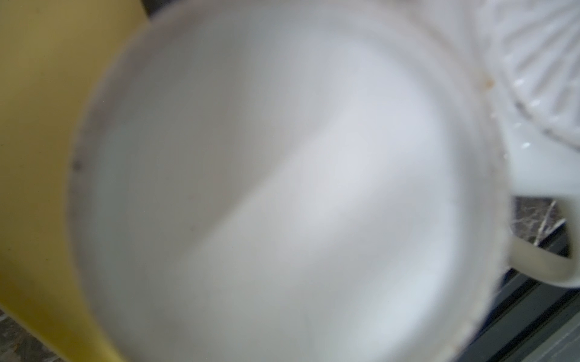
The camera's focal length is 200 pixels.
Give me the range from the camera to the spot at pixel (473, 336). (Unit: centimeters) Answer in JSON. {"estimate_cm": 15.3}
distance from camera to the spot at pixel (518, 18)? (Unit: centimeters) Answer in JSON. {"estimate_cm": 4.3}
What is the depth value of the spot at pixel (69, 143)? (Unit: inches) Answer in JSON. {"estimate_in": 4.8}
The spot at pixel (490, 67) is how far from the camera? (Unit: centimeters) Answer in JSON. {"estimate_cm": 4.4}
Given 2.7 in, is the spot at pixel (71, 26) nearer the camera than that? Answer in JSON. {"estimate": false}
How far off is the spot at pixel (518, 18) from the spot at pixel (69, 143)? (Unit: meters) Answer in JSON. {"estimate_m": 0.198}
